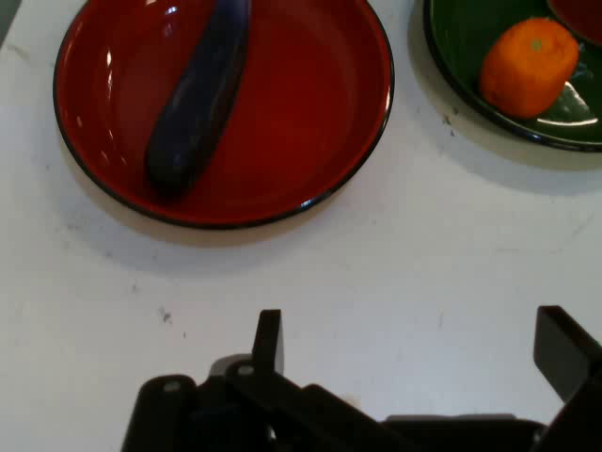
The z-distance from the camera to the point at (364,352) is 37.5 cm.
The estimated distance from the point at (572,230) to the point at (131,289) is 31.1 cm.
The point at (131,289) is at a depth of 38.9 cm.
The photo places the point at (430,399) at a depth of 36.5 cm.
